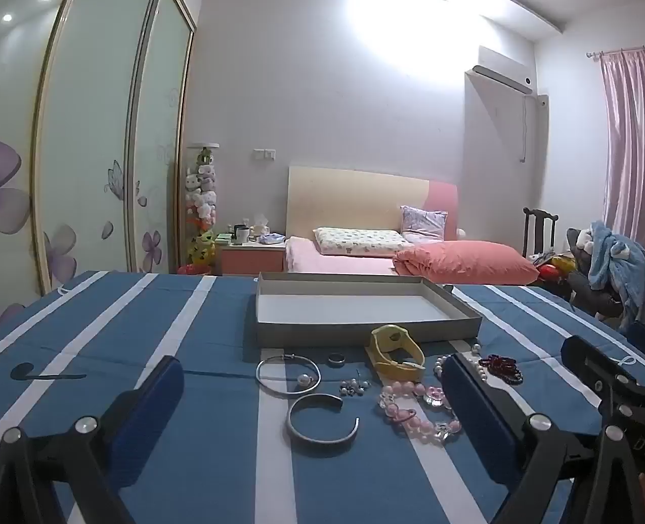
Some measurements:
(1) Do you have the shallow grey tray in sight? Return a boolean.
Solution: True
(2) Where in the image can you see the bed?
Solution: <345, 264>
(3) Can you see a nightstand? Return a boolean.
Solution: True
